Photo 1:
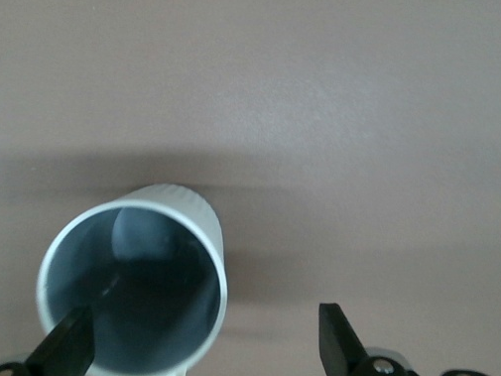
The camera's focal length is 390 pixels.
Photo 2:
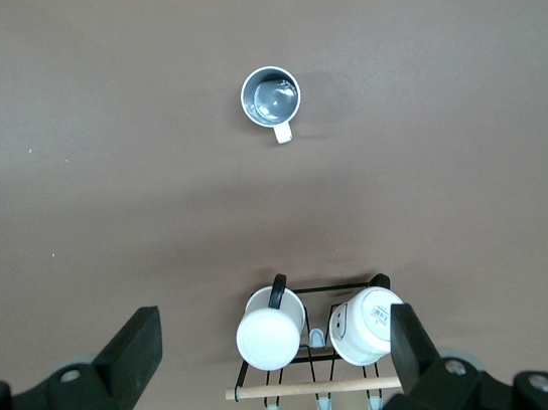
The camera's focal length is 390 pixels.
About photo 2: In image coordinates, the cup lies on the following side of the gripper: right.
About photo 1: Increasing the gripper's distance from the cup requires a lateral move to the right.
